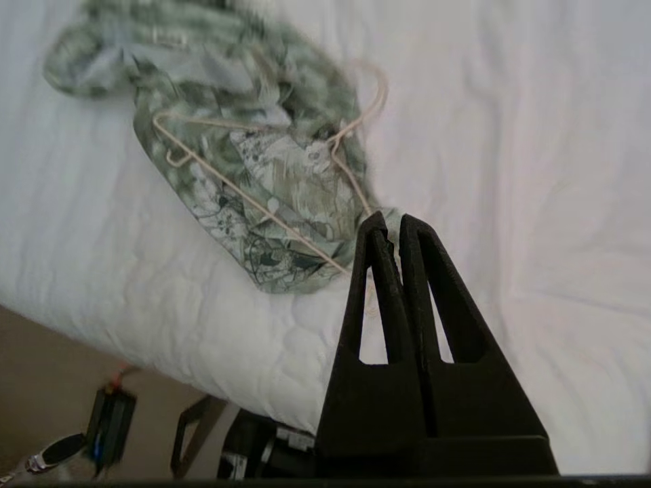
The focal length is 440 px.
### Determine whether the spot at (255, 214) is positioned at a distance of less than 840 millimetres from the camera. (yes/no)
Yes.

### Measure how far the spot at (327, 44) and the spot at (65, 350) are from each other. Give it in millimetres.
1479 millimetres.

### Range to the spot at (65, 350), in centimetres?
156.0 centimetres.

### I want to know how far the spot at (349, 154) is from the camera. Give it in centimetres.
52.0 centimetres.

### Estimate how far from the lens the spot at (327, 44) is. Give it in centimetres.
55.1 centimetres.

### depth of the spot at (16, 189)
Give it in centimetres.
71.2 centimetres.

